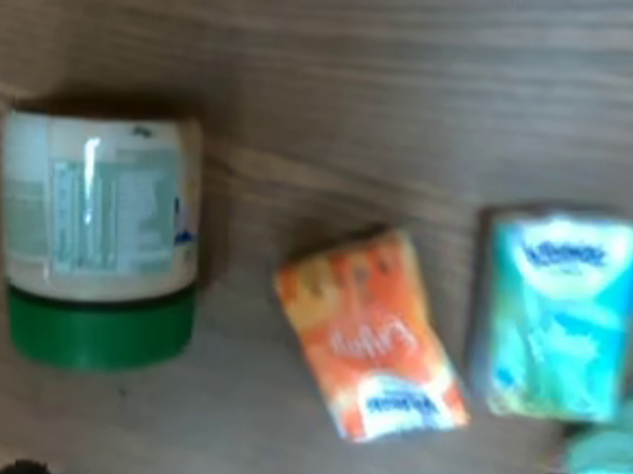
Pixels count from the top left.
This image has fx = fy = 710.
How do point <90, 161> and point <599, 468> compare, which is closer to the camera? point <90, 161>
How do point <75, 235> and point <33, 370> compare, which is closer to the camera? point <75, 235>
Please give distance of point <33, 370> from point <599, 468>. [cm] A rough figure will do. 23 cm
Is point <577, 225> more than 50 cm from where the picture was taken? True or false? false
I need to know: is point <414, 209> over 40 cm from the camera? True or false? false
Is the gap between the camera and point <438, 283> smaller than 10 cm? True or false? false
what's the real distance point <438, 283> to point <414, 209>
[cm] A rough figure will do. 3 cm
